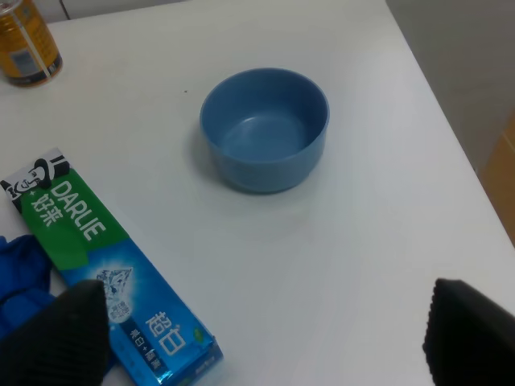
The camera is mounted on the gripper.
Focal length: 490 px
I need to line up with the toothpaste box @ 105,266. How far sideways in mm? 115 left
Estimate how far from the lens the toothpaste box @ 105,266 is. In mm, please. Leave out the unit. 384
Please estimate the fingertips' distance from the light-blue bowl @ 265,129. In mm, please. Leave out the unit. 389
